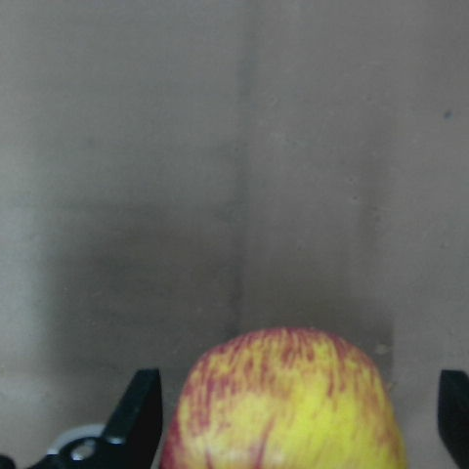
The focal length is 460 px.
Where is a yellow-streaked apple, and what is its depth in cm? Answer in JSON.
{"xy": [283, 398], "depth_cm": 10.6}
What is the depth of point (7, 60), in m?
0.139
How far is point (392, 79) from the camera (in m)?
0.132
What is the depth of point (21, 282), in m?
0.156
